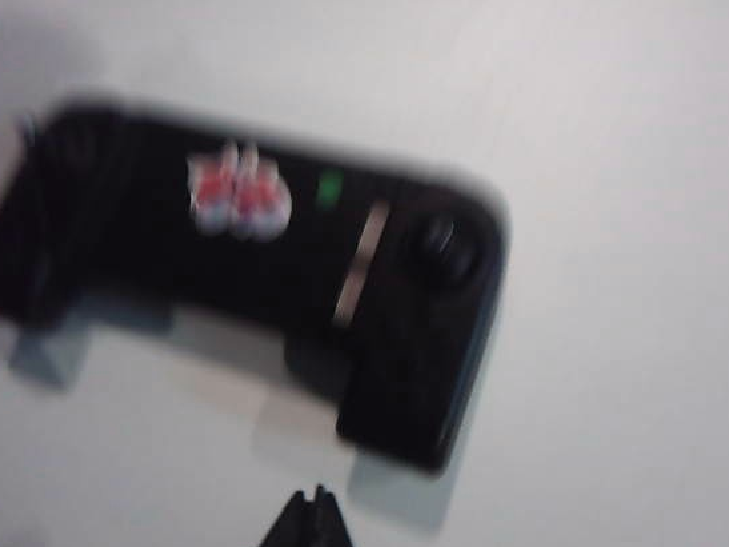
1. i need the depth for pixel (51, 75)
Approx. 316 millimeters.
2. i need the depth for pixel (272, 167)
Approx. 243 millimeters.
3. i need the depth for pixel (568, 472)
Approx. 222 millimeters.
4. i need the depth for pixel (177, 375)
Approx. 269 millimeters.
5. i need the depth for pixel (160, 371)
Approx. 271 millimeters.
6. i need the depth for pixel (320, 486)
Approx. 245 millimeters.
